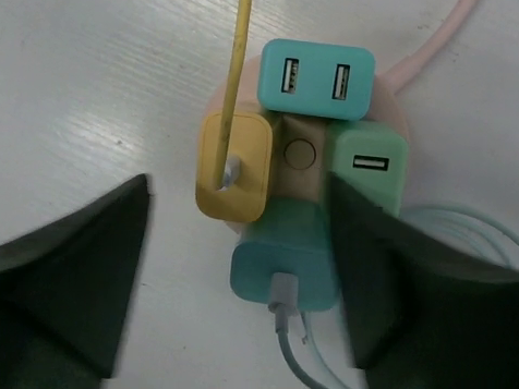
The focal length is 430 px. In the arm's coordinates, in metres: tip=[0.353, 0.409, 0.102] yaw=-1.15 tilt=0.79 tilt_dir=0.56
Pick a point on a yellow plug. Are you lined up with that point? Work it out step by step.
Yellow plug: at (239, 204)
Going straight down, the gripper lands at: (240, 179)
Gap right in the picture ≈ -0.001 m
Gap up in the picture ≈ -0.010 m
Picture right, in the arm's axes = (cos(yaw), sin(yaw)) = (cos(-1.15), sin(-1.15)) = (0.408, -0.913)
Picture up, in the arm's axes = (-sin(yaw), cos(yaw)) = (0.913, 0.408)
Move = gap right × picture right + gap up × picture up = -0.001 × (0.408, -0.913) + (-0.010) × (0.913, 0.408) = (-0.010, -0.003) m
Goal = tip + move = (0.353, 0.409) + (-0.010, -0.003) = (0.343, 0.406) m
Length of the move = √((-0.010)² + (-0.003)²) = 0.010 m
Lined up (within 0.02 m)? 0.010 < 0.02, so yes
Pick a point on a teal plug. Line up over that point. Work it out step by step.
Teal plug: at (288, 242)
Going straight down, the gripper lands at: (240, 179)
Gap right in the picture ≈ 0.018 m
Gap up in the picture ≈ -0.027 m
Picture right, in the arm's axes = (cos(yaw), sin(yaw)) = (cos(-1.15), sin(-1.15)) = (0.408, -0.913)
Picture up, in the arm's axes = (-sin(yaw), cos(yaw)) = (0.913, 0.408)
Move = gap right × picture right + gap up × picture up = 0.018 × (0.408, -0.913) + (-0.027) × (0.913, 0.408) = (-0.017, -0.027) m
Goal = tip + move = (0.353, 0.409) + (-0.017, -0.027) = (0.336, 0.382) m
Length of the move = √((-0.017)² + (-0.027)²) = 0.032 m
Lined up before the move (within 0.02 m)? 0.032 ≥ 0.02, so no
